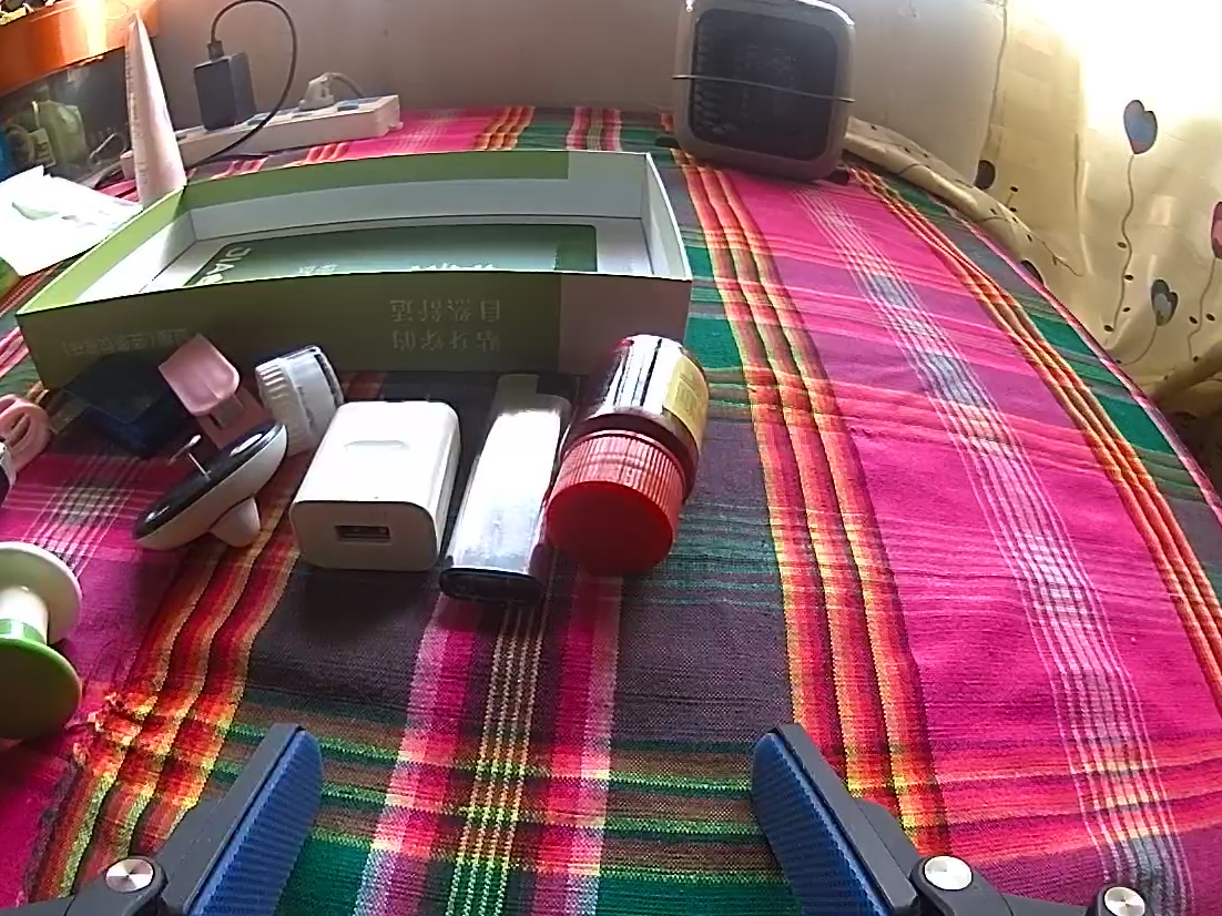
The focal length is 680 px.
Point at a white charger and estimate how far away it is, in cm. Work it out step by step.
Location: (372, 501)
Edges: (303, 479), (452, 490)
Span in pixels = sqrt((452 - 303)^2 + (490 - 479)^2) = 149 px
Real span ≈ 3.3 cm
Depth = focal length * real span / span in pixels = 680 * 3.3 / 149 = 15.1 cm
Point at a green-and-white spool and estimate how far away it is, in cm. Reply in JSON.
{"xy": [2, 682], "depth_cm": 10.6}
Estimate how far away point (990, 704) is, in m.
0.124
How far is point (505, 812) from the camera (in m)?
0.115
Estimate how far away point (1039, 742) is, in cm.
11.6
